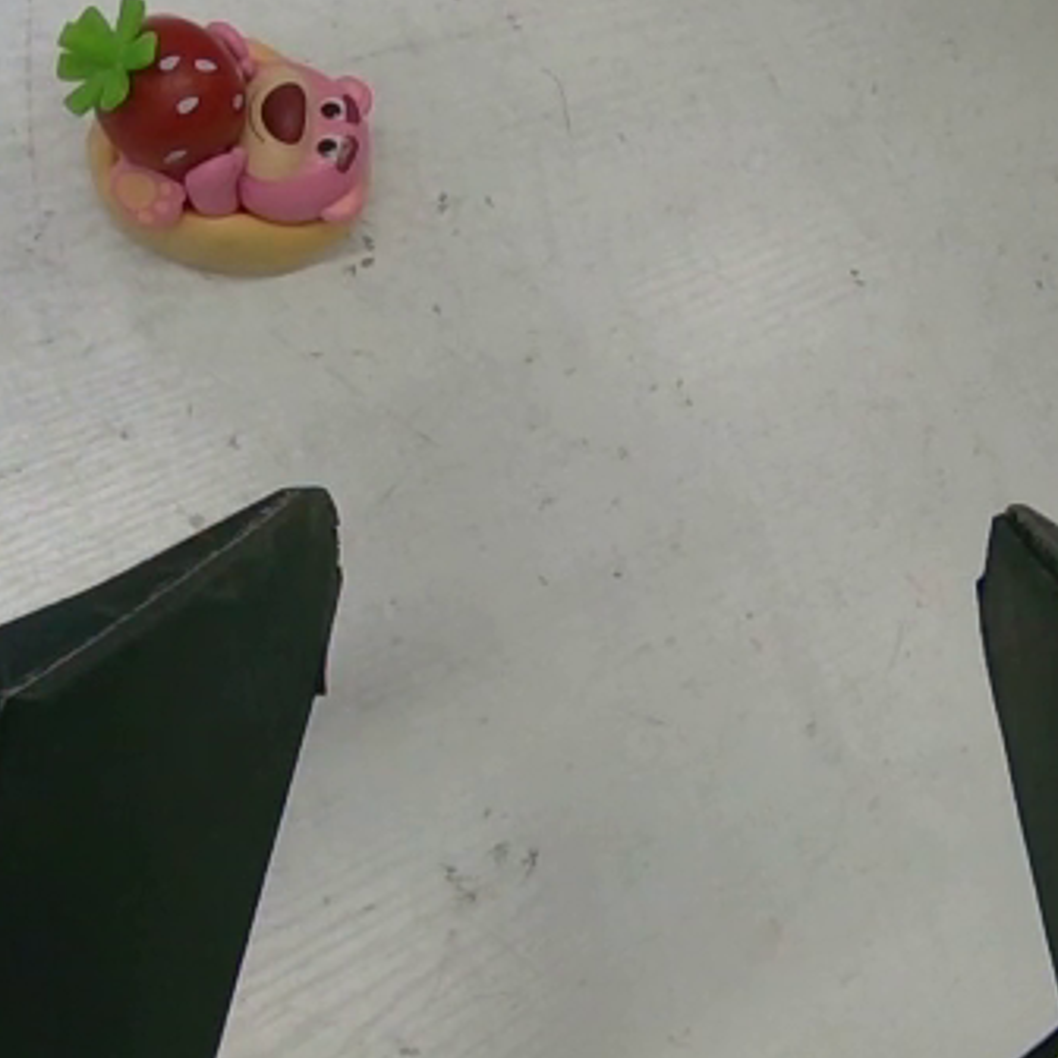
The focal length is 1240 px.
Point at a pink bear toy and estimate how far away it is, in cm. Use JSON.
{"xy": [300, 168], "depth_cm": 26.9}
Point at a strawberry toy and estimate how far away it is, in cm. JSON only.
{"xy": [159, 80], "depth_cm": 24.1}
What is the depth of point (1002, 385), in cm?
37.7
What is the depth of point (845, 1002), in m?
0.32
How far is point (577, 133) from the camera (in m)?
0.34
